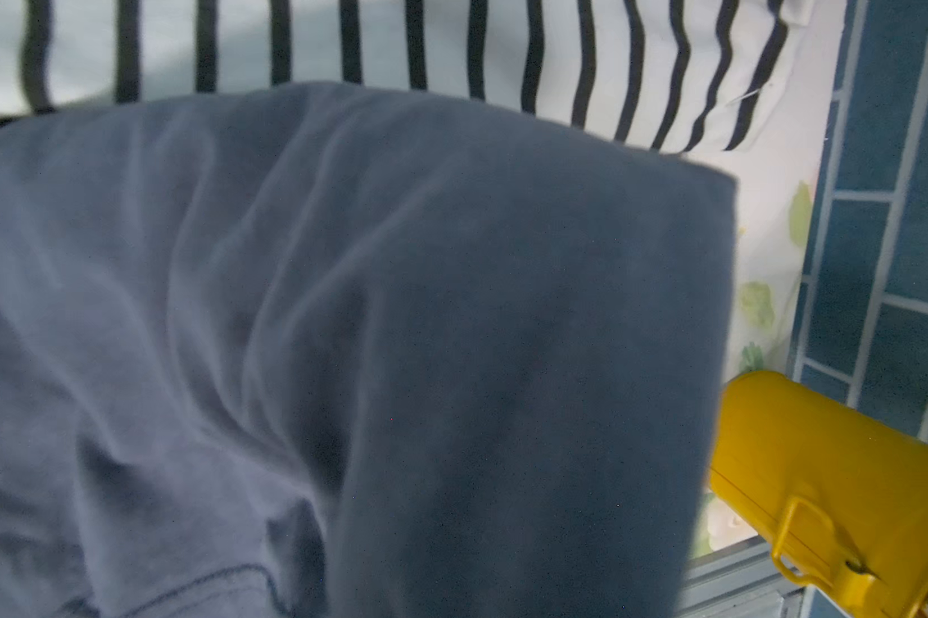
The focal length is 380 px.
Tell me how to nudge the arm so it's aiming right at the striped garment at x=370, y=21. (in inches) Leave out the unit. Count right and up as positive.
Answer:
-1, +4
If we only count the gripper's forward direction, how far is the yellow container at x=838, y=487 from the fingertips? (in inches) Leave out the unit.
Answer:
3
Find the left/right offset of the yellow container at x=838, y=487 relative to the tips of the gripper. (in inches) Leave out the unit. Count right as positive.
Answer:
+8
What is the projected distance from the fingertips to the striped garment at x=370, y=21 along the approach direction? (in inches) Leave out the unit.
Answer:
3
